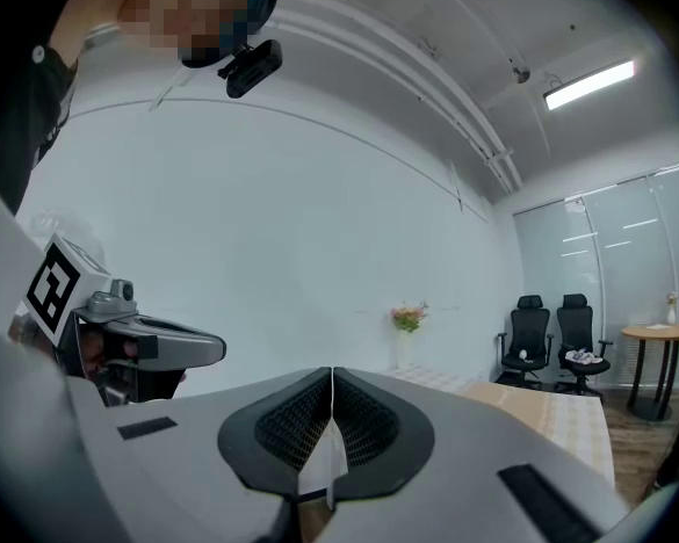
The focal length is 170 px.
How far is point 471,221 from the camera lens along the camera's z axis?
1568 millimetres

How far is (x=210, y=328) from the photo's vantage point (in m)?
0.527

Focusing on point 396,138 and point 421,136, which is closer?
point 396,138

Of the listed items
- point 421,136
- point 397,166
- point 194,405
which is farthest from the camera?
point 421,136

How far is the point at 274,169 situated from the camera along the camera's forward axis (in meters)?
0.725

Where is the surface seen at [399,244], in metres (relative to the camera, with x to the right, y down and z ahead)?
(0.354, -0.162, 0.998)

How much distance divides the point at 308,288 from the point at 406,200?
0.889 m

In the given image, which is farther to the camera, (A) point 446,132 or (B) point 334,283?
(A) point 446,132

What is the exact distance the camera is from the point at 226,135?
63.5cm

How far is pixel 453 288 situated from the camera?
47.29 inches

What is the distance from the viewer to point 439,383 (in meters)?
0.612

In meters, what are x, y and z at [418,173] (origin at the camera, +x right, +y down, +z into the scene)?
(0.624, -0.784, 1.235)

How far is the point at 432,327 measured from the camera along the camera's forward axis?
103.2 cm

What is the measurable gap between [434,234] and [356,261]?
72.9 centimetres

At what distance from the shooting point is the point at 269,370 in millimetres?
595

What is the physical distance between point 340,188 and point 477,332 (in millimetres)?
1686

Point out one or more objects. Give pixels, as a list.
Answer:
- table (527,406)

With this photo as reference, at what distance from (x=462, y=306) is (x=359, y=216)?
3.665 feet
